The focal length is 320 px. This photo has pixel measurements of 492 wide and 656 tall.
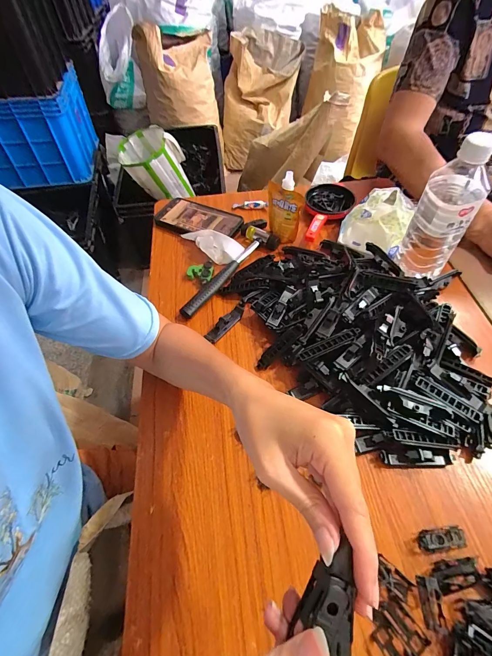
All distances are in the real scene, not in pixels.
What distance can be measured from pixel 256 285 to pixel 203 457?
0.252 meters

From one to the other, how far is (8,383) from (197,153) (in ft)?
5.247

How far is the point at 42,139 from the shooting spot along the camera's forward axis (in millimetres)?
1193

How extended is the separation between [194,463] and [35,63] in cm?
137.0

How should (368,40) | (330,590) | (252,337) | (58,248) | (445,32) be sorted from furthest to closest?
(368,40)
(445,32)
(252,337)
(58,248)
(330,590)

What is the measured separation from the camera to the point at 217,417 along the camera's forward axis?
0.395m

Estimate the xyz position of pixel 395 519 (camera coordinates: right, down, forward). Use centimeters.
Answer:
(15.5, 19.8, 33.0)

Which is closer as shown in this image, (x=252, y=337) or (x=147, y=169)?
(x=252, y=337)

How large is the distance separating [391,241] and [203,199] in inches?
14.70

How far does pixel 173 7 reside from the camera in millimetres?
1711

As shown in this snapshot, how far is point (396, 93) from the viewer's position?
0.587 metres

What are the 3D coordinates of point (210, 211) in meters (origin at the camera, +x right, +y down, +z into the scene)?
(-0.069, -0.223, 0.614)

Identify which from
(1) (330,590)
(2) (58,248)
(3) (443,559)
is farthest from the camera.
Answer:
(3) (443,559)

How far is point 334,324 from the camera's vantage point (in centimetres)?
41.4

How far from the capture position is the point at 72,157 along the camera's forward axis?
126.5 centimetres

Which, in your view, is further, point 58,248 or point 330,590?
point 58,248

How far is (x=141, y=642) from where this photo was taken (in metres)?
0.277

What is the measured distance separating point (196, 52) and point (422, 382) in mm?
1889

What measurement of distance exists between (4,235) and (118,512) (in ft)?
1.109

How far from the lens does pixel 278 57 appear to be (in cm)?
175.2

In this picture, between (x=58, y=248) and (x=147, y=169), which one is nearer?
(x=58, y=248)

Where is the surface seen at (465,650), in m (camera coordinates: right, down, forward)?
(0.185, 0.272, 0.269)

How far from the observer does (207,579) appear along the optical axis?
30.4 cm
